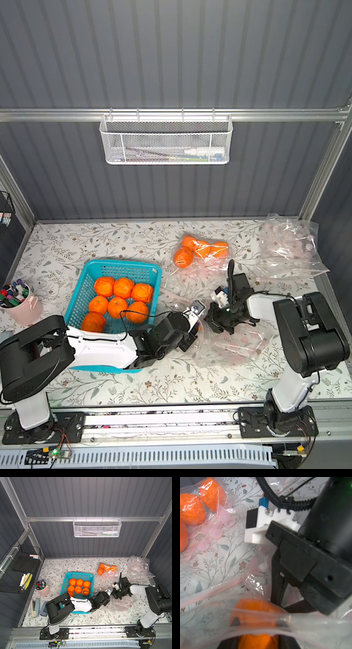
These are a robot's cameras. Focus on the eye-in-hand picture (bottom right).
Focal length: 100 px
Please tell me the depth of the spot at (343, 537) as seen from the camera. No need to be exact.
approximately 0.07 m

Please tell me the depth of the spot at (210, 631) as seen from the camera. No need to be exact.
approximately 0.14 m

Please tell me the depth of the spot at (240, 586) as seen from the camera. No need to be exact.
approximately 0.17 m

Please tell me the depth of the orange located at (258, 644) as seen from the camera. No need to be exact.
approximately 0.07 m

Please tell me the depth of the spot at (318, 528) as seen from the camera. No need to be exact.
approximately 0.08 m

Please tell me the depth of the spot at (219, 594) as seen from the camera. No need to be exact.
approximately 0.17 m

